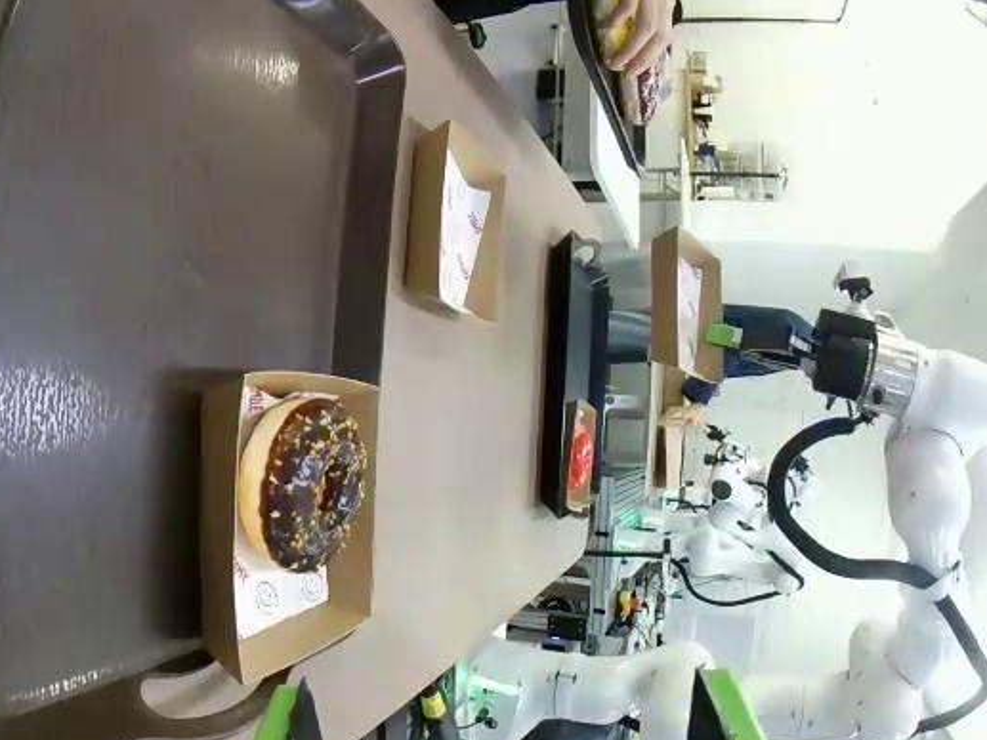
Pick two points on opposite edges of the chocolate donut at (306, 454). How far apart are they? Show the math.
Actual span ~ 8.8 cm
Edge pixels: (302, 399), (302, 571)
Span in the image = 571 - 399 = 172 px
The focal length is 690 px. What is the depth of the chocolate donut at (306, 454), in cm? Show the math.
Depth = focal length * actual span / span in the image = 690 * 8.8 / 172 = 35.3 cm
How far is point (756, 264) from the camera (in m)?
3.96
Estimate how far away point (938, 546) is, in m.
0.62
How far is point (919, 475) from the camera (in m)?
0.62
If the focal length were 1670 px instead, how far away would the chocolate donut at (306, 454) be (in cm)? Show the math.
Depth = focal length * actual span / span in the image = 1670 * 8.8 / 172 = 85.4 cm
